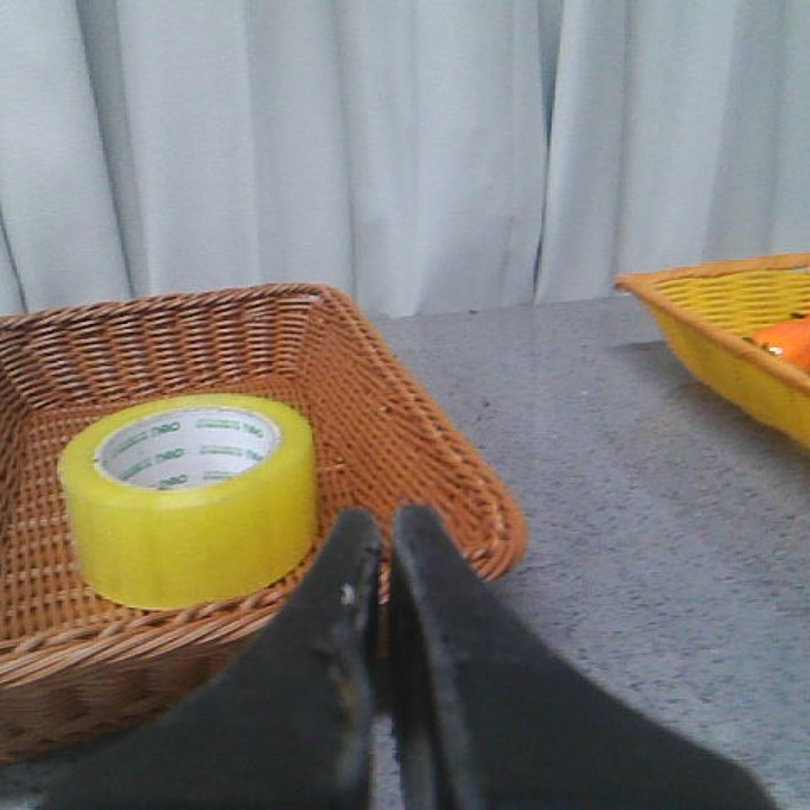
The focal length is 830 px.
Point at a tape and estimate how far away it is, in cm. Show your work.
Location: (193, 493)
Endpoints: (70, 522), (315, 475)
Size in pixels = √((315 − 70)² + (522 − 475)²) = 249 px
Physical size ≈ 10.3 cm
Distance from the camera = focal length × physical size ÷ size in pixels = 830 × 10.3 ÷ 249 = 34.3 cm
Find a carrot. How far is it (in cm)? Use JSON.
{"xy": [804, 341], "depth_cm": 53.4}
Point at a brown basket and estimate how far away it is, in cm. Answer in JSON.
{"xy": [24, 653], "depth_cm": 25.0}
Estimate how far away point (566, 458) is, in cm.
48.9
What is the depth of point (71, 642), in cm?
25.6
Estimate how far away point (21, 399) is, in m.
0.520
